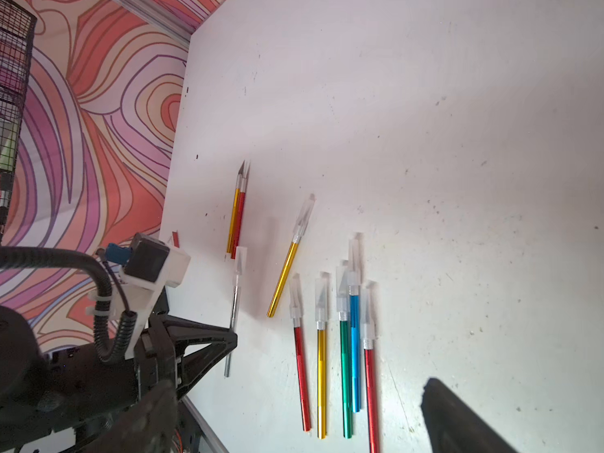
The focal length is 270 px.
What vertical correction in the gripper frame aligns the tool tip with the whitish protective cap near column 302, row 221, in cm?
down 4 cm
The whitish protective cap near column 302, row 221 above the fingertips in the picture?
yes
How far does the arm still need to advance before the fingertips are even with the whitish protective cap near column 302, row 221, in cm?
23 cm
